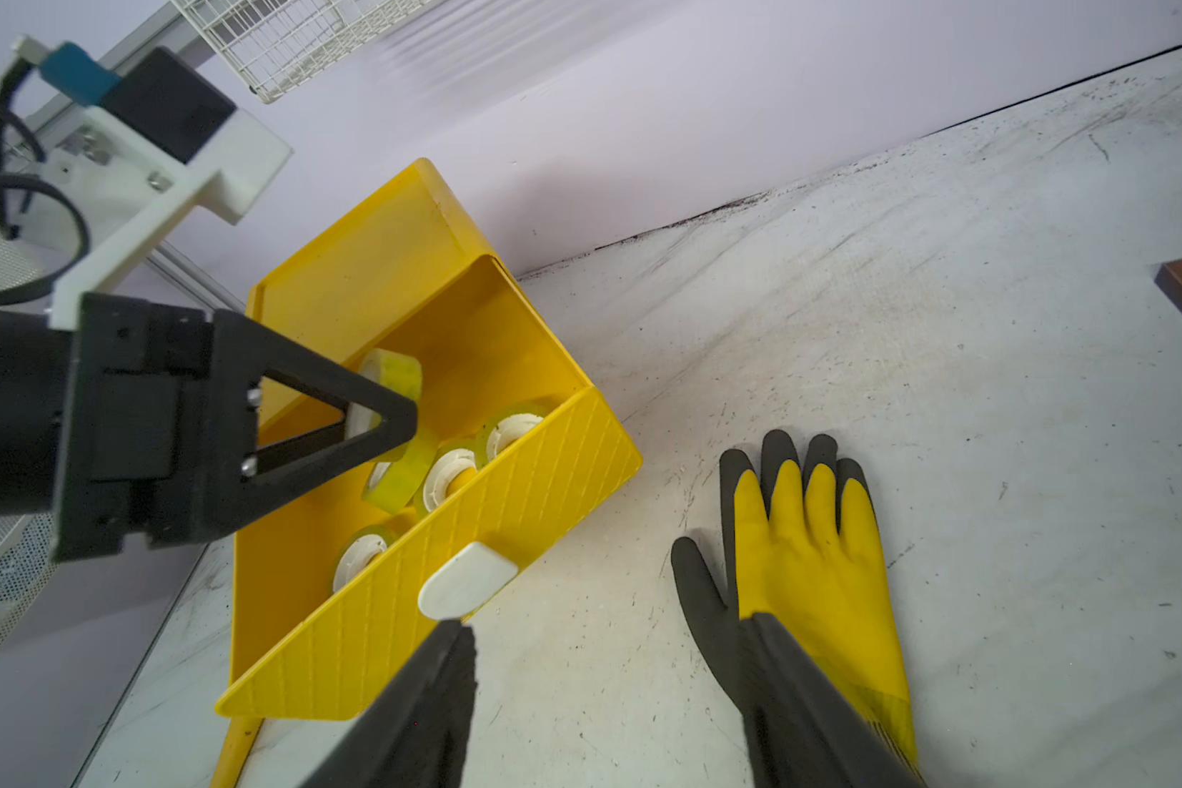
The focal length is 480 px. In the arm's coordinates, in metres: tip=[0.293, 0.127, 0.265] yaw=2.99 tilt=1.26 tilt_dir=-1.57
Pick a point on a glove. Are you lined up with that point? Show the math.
Glove: pixel (806, 557)
Where the gripper would land if it went straight down: (799, 778)
Gap right in the picture ≈ 0.035 m
Gap up in the picture ≈ 0.096 m
Picture right, in the arm's axes = (cos(yaw), sin(yaw)) = (cos(2.99), sin(2.99)) = (-0.989, 0.151)
Picture up, in the arm's axes = (-sin(yaw), cos(yaw)) = (-0.151, -0.989)
Move = gap right · picture right + gap up · picture up = 0.035 · (-0.989, 0.151) + 0.096 · (-0.151, -0.989) = (-0.049, -0.090) m
New position = tip + move = (0.293, 0.127) + (-0.049, -0.090) = (0.244, 0.037) m
Distance to move = √((-0.049)² + (-0.090)²) = 0.102 m
Lined up (within 0.02 m)? 0.102 ≥ 0.02, so no
